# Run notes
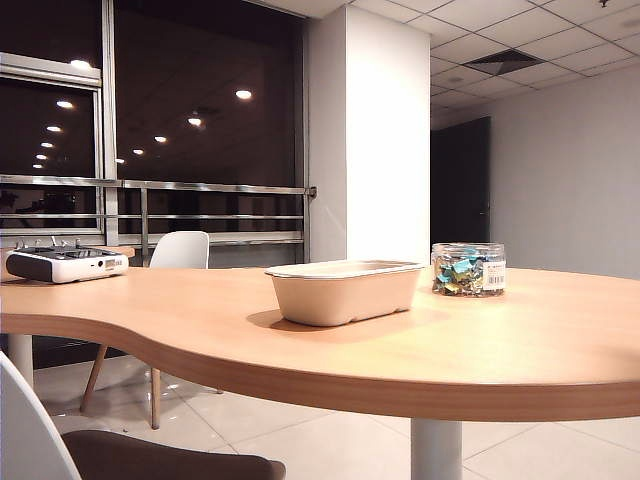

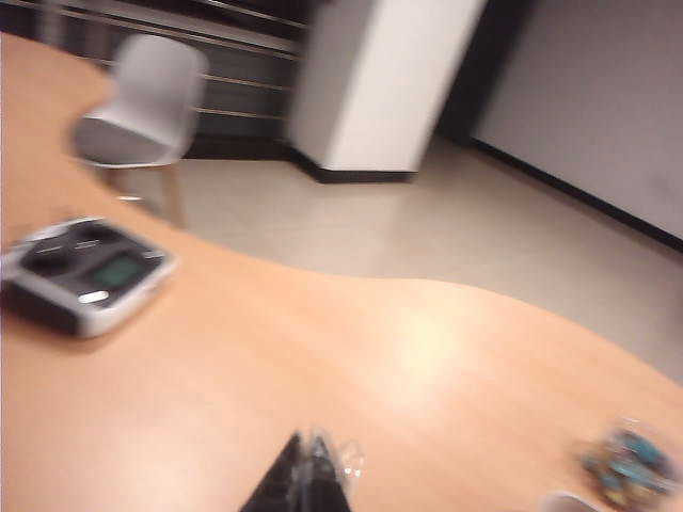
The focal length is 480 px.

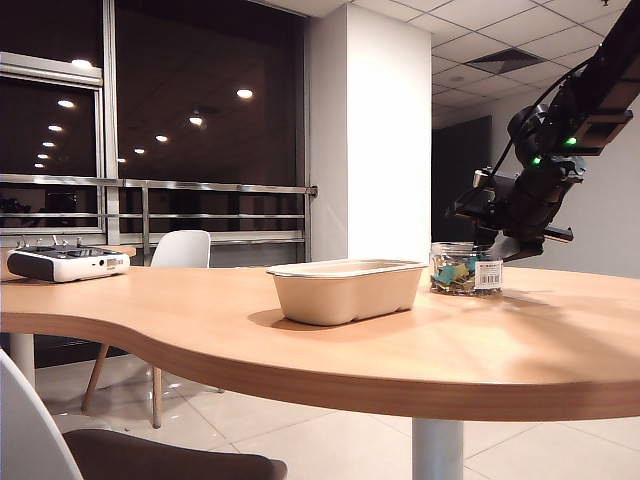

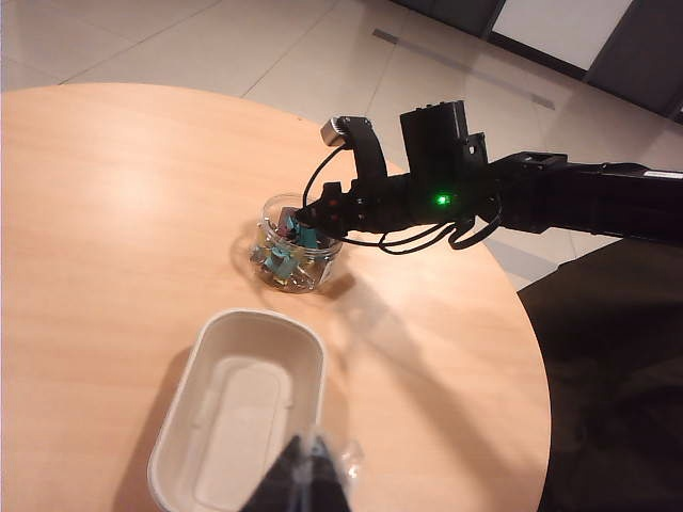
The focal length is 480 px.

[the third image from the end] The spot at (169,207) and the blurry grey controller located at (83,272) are 2.0 m apart.
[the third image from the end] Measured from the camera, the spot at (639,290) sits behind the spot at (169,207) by 0.9 m.
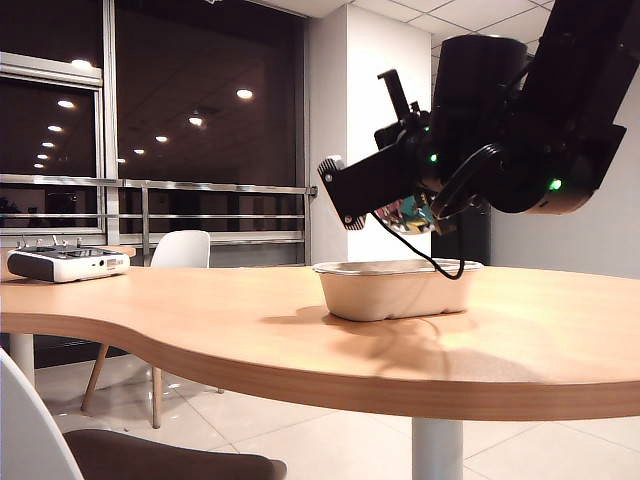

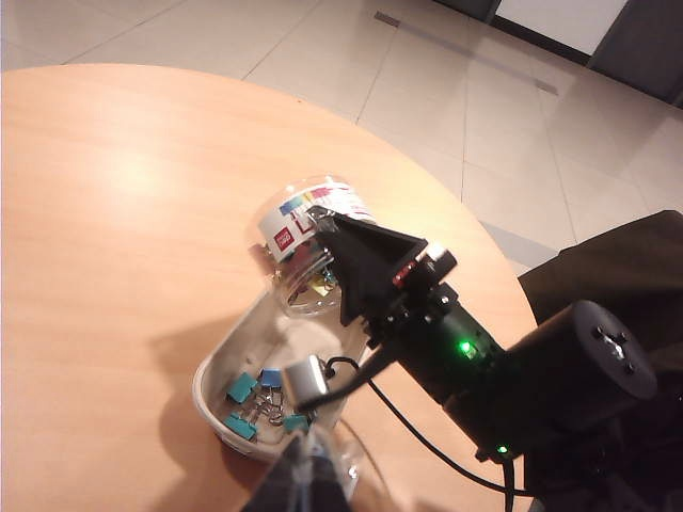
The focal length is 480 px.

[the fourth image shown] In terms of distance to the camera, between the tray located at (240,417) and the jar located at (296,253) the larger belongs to the jar.
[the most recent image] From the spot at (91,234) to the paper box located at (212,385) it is 0.2 m.
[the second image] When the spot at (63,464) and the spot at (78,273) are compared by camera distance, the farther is the spot at (78,273).
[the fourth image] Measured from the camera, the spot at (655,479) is 0.5 m away.
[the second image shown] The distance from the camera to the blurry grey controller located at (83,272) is 0.6 m.
